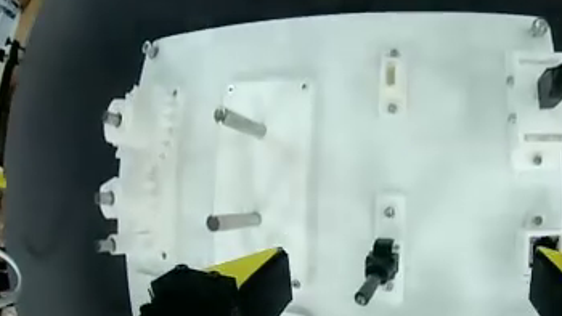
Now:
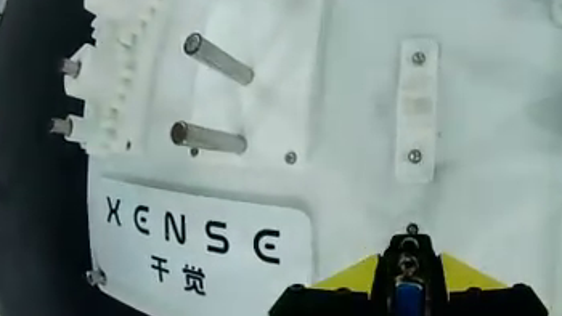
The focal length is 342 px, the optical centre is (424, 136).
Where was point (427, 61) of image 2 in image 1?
[397, 215]
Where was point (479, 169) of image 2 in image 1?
[439, 294]
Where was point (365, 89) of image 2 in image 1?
[350, 233]
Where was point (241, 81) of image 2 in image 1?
[252, 225]
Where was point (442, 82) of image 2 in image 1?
[410, 229]
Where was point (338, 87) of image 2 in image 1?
[328, 231]
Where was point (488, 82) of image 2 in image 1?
[447, 228]
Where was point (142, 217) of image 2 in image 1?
hidden
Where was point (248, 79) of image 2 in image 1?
[257, 222]
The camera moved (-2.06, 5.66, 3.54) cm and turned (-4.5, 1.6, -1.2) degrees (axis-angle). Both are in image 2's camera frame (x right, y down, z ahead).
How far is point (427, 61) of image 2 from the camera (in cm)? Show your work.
Same point in image 1: (397, 215)
Lens distortion: small
Corrected for the turn = (397, 215) rotated by (4.5, -1.6, 1.2) degrees = (386, 187)
Disparity in y = 187 - 61 = 126 px
Pixels from centre = 187 - 136 = 51 px
Depth = (focal length * move down - pixels from centre * move ahead) / disparity = (342 * 5.66 - 51 * 3.54) / 126 = (1935.72 - 180.54) / 126 = 1755.18 / 126 = 13.9 cm
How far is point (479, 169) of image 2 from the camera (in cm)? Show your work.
Same point in image 1: (439, 294)
Lens distortion: too large to triangulate
Estimated depth: about 13.6 cm
